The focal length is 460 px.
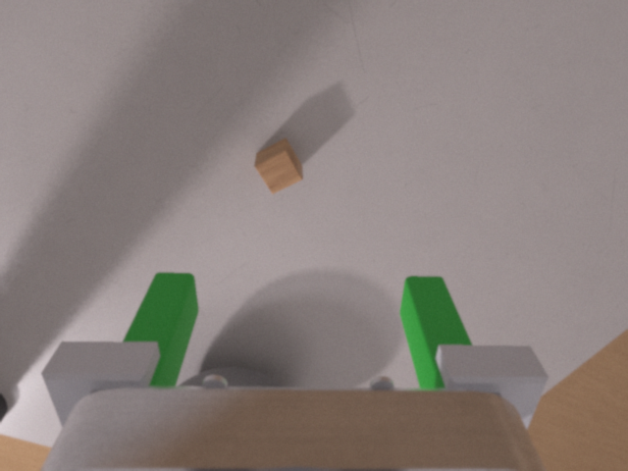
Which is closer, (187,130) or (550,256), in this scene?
(187,130)

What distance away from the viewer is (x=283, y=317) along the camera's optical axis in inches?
17.26

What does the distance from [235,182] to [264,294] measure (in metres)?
0.117

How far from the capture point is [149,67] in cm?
31.1

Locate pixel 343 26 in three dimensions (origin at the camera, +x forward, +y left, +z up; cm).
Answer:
(30.2, -2.0, 13.9)

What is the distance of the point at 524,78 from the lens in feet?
1.072

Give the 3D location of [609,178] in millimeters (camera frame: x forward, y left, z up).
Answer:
(373, -242, 47)

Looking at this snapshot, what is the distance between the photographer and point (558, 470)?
211.8 centimetres

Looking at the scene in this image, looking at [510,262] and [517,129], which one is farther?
[510,262]

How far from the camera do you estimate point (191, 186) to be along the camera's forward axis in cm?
36.0

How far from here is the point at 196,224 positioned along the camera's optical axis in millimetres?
379

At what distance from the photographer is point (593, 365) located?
173.4cm

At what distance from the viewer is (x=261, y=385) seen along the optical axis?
0.418 meters

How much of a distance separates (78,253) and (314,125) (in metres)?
0.230

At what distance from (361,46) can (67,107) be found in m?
0.211

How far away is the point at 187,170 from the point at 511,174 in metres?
0.257

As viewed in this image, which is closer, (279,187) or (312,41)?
(312,41)
